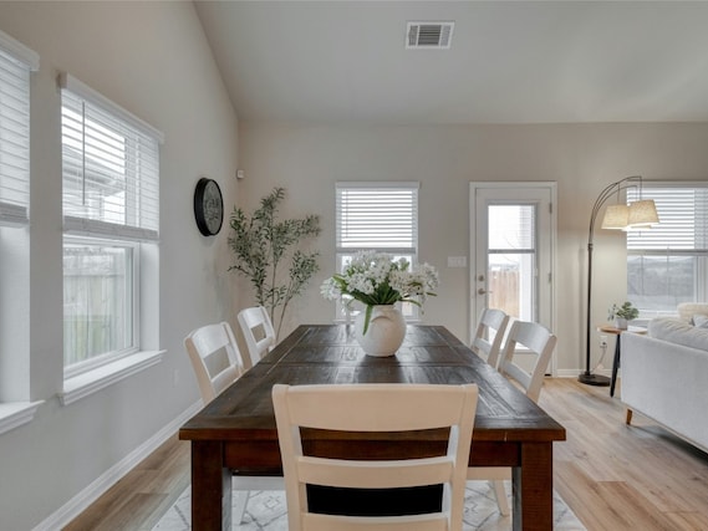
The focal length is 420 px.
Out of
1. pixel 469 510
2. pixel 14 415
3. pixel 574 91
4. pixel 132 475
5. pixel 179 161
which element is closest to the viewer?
pixel 14 415

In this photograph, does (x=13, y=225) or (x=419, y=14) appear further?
(x=419, y=14)

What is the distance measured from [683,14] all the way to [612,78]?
25.6 inches

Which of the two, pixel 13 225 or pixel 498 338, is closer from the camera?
pixel 13 225

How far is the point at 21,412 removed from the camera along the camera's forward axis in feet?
5.39

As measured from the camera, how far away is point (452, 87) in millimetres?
3884

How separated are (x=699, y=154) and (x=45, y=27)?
541 cm

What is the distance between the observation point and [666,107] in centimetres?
400

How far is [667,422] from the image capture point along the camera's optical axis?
2.49 metres

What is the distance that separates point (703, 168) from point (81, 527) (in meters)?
5.72

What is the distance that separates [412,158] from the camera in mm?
4333

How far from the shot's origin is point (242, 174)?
172 inches

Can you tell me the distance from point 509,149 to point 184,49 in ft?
10.2

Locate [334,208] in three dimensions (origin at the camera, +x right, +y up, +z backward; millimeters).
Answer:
(-202, 593, -4361)

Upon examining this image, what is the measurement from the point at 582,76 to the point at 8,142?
4.16 m

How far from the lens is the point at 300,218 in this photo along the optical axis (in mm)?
4366

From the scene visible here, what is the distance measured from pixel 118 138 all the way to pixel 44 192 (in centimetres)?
72

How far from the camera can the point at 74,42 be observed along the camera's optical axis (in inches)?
78.8

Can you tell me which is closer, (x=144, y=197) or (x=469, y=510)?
(x=469, y=510)

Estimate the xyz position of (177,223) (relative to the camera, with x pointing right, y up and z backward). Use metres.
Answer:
(-1.27, 0.30, -3.06)

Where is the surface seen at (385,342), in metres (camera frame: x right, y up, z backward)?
(0.13, -0.33, -1.77)

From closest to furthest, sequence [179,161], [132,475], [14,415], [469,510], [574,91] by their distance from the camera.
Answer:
1. [14,415]
2. [469,510]
3. [132,475]
4. [179,161]
5. [574,91]

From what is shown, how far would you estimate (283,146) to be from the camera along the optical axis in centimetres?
438
